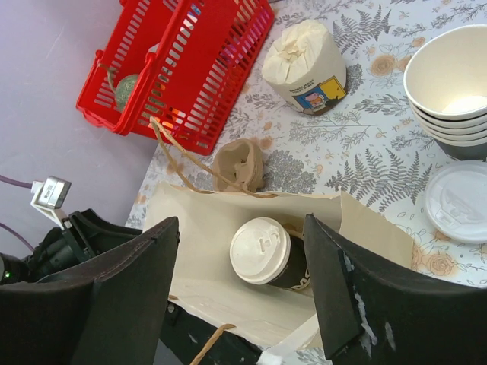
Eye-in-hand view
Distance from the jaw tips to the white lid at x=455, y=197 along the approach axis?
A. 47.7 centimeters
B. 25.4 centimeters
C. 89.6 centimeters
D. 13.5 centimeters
D

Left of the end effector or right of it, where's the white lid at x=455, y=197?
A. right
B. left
A

